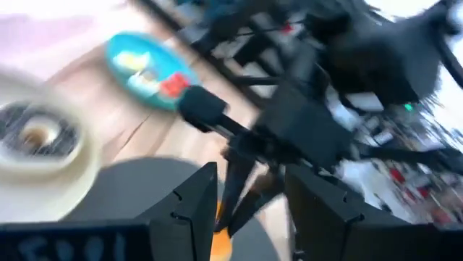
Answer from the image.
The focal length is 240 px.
Lining up with the teal plate at pixel [145, 64] — what's the left/right and up/down move for the gripper?
Left 177 millimetres and up 25 millimetres.

Tell me the distance from the camera to the teal plate at pixel [145, 64].
439 millimetres.

